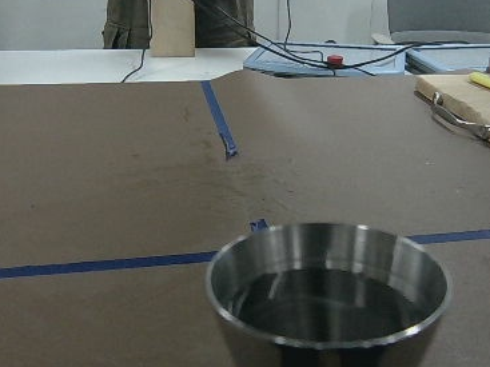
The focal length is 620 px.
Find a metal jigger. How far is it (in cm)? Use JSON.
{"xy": [330, 310], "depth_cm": 19.1}
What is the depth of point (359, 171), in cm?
48.4
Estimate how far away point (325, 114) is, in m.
0.62
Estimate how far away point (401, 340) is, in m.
0.15
